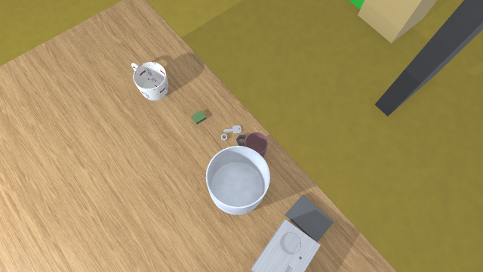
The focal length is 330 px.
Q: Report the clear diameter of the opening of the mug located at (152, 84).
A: 81mm
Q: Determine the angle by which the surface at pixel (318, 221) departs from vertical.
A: 90 degrees
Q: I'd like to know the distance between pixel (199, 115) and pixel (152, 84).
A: 173mm
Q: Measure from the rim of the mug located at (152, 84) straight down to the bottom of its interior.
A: 67mm
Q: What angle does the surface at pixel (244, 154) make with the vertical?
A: 1 degree
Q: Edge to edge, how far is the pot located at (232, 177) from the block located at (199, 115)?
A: 133mm
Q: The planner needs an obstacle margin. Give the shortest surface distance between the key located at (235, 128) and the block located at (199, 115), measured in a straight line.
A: 58mm
